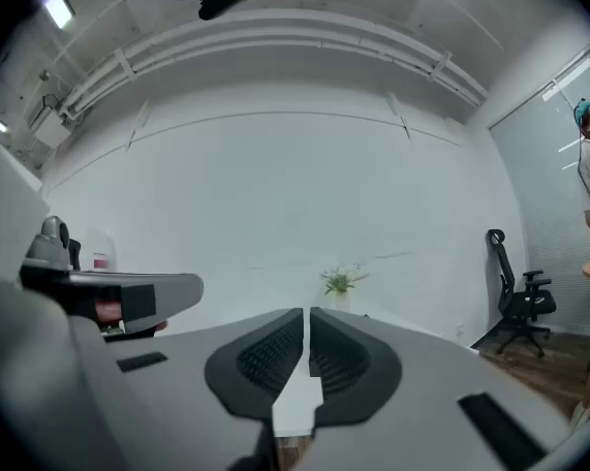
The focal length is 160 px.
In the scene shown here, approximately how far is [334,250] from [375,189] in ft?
1.544

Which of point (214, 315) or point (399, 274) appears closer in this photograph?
point (214, 315)

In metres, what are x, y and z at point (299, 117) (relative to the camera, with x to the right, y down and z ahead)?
(0.019, -0.810, 0.918)

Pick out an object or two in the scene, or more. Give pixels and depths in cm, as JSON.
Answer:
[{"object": "small plant", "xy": [341, 279], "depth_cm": 60.3}]

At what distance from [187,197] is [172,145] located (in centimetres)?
46.6

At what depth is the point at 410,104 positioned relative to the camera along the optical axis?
1.070 metres

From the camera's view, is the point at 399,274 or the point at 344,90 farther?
the point at 344,90

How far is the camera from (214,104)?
90.0 centimetres

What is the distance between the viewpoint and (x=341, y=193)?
0.852 m

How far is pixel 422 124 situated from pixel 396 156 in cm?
69.4

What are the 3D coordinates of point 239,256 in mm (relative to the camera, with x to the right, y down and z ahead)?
(-282, 107, 767)

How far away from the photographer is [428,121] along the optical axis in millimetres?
1054

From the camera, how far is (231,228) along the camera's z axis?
78.5 centimetres

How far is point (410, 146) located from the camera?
96.1cm

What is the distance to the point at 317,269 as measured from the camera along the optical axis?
78.1 centimetres

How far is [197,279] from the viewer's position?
0.105 m

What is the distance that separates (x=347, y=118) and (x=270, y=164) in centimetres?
70.2

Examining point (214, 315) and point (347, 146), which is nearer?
point (214, 315)
